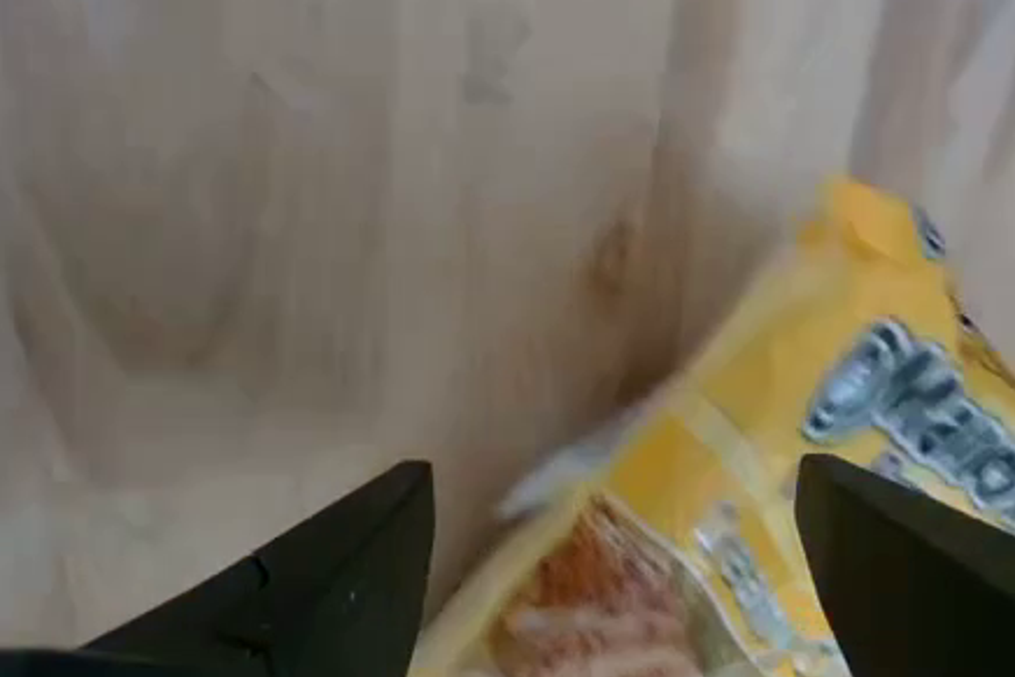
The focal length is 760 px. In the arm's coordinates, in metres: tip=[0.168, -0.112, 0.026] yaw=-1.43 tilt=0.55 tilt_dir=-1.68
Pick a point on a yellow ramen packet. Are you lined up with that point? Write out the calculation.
Yellow ramen packet: at (632, 640)
Going straight down, the gripper lands at: (509, 389)
Gap right in the picture ≈ 0.001 m
Gap up in the picture ≈ -0.028 m
Picture right, in the arm's axes = (cos(yaw), sin(yaw)) = (cos(-1.43), sin(-1.43)) = (0.140, -0.990)
Picture up, in the arm's axes = (-sin(yaw), cos(yaw)) = (0.990, 0.140)
Move = gap right * picture right + gap up * picture up = 0.001 * (0.140, -0.990) + (-0.028) * (0.990, 0.140) = (-0.028, -0.005) m
Target = tip + move = (0.168, -0.112) + (-0.028, -0.005) = (0.140, -0.117) m
Distance to move = sqrt((-0.028)^2 + (-0.005)^2) = 0.028 m
Lined up (within 0.02 m)? 0.028 >= 0.02, so no
